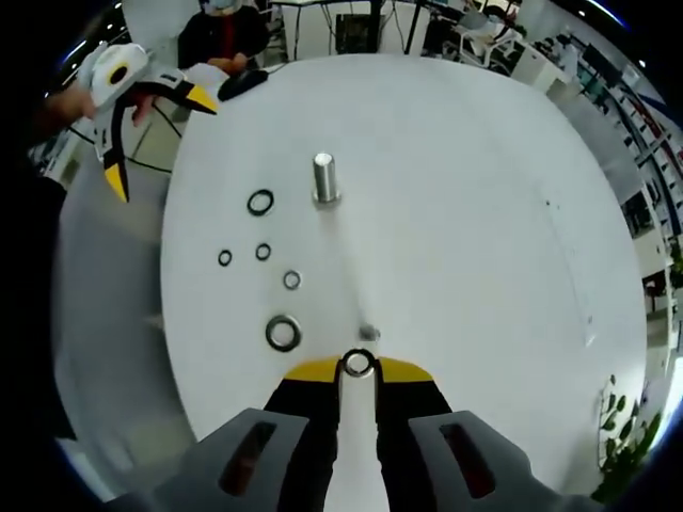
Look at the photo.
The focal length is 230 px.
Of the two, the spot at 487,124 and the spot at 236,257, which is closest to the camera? spot at 236,257
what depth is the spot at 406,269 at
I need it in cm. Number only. 22.1
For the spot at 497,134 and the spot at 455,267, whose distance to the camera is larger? spot at 497,134
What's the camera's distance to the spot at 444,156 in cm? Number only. 27.0
